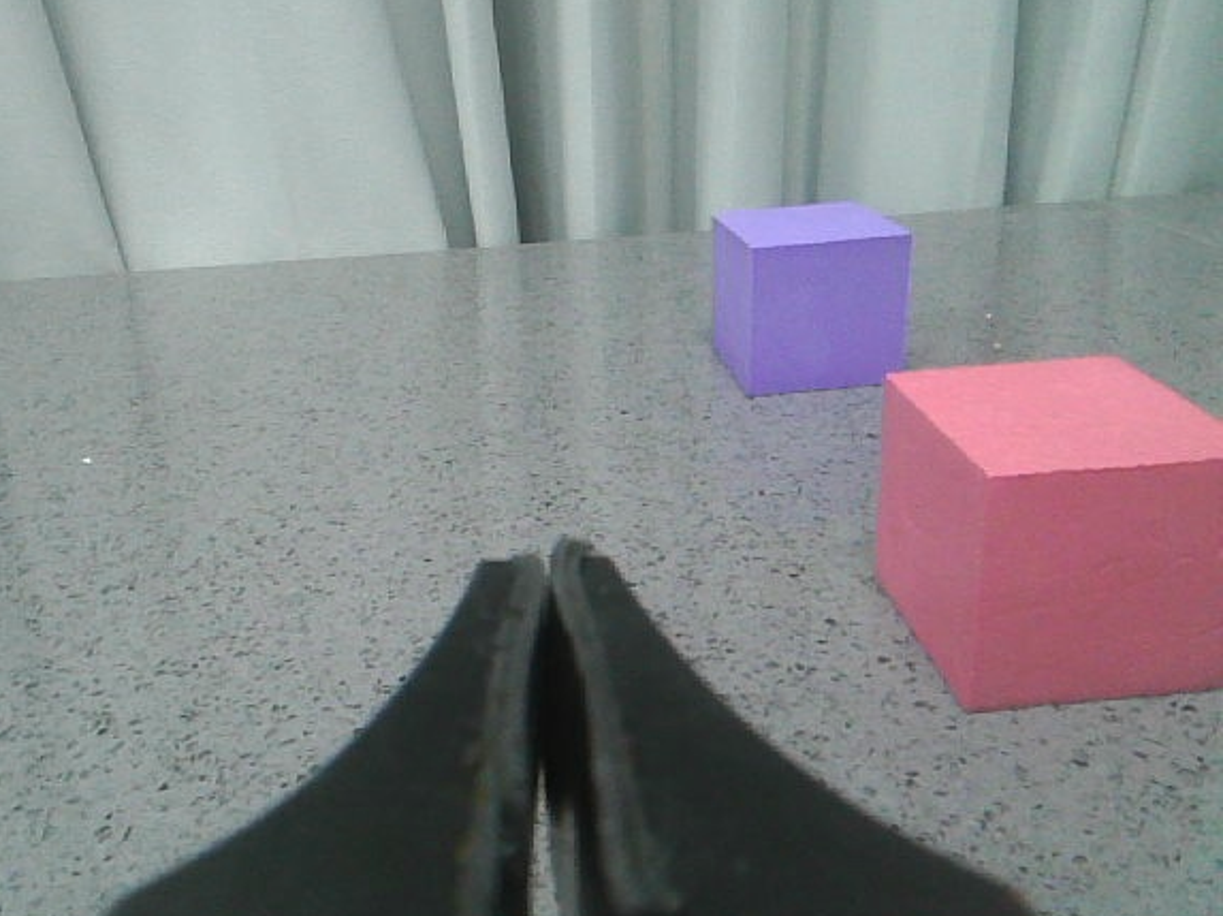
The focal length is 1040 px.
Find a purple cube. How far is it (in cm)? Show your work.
Location: (812, 280)
Edge pixels: (715, 301), (907, 297)
Size in the image = sqrt((907 - 715)^2 + (301 - 297)^2) = 192 px
Actual size: about 7.5 cm
Depth = focal length * actual size / size in the image = 1040 * 7.5 / 192 = 40.6 cm
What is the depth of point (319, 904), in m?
0.058
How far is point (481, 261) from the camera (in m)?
0.619
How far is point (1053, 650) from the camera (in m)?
0.228
